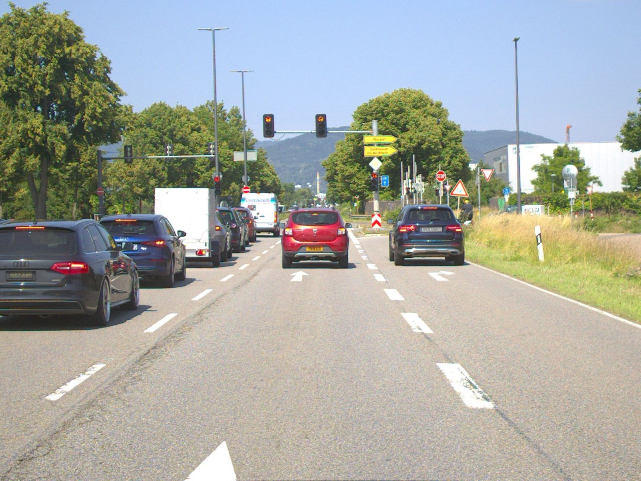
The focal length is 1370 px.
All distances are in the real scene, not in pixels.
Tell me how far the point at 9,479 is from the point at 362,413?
3257 mm

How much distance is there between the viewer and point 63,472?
319 inches

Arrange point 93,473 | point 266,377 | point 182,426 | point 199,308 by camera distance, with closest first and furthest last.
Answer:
point 93,473, point 182,426, point 266,377, point 199,308

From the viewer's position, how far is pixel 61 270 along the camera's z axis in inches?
666

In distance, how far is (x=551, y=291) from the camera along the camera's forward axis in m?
25.2

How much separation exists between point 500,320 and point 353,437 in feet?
31.6

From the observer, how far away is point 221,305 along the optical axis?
21936 mm

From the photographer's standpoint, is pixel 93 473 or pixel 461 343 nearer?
pixel 93 473

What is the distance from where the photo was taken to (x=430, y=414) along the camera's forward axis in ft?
34.0

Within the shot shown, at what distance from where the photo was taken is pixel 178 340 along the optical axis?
53.0 ft

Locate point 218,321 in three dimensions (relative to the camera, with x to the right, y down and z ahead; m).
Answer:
(-1.39, 1.09, 18.78)

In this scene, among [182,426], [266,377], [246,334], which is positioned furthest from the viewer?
[246,334]

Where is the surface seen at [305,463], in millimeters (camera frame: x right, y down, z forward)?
(-90, 1350, 8372)

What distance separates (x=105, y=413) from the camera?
10.4m

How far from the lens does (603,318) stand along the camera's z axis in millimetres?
19009

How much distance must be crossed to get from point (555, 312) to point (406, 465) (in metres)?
11.9

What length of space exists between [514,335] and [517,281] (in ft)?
38.0

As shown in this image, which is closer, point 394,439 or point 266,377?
point 394,439

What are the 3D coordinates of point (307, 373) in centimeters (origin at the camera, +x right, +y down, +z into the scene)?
(-12, 124, 1286)

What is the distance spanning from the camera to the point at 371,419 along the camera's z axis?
10072 mm

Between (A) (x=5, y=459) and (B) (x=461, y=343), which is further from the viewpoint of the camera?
(B) (x=461, y=343)

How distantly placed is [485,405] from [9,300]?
802cm

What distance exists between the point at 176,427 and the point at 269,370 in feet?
10.7
